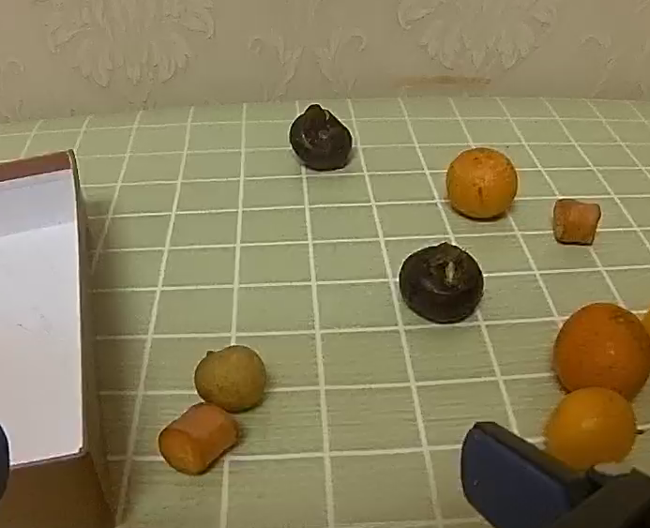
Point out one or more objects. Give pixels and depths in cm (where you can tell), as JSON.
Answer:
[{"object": "big orange", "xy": [603, 348], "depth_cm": 25.9}, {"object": "empty open box", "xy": [78, 282]}, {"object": "orange chunk", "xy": [197, 437], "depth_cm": 24.2}, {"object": "green-brown fruit", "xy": [230, 378], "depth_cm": 26.0}, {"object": "green checked tablecloth", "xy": [322, 507], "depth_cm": 23.7}]

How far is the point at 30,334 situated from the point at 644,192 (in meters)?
0.36

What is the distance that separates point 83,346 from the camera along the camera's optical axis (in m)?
0.24

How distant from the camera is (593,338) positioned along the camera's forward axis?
26.2cm

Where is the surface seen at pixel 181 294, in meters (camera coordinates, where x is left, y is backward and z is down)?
(0.069, -0.333, 0.015)

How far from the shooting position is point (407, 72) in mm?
526

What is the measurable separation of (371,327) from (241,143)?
7.50 inches

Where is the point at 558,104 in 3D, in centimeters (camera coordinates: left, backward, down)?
(-18.1, -50.8, -12.1)

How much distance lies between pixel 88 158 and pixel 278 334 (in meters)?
0.21

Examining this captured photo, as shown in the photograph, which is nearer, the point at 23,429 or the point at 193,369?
the point at 23,429

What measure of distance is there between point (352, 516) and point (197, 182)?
24.5 centimetres

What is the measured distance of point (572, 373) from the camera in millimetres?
267

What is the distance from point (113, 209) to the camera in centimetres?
39.4

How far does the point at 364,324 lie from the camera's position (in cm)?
31.7

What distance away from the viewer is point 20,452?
251 mm

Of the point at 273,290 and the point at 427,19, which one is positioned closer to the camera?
the point at 273,290

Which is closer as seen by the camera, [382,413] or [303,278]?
[382,413]

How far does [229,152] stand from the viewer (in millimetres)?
445
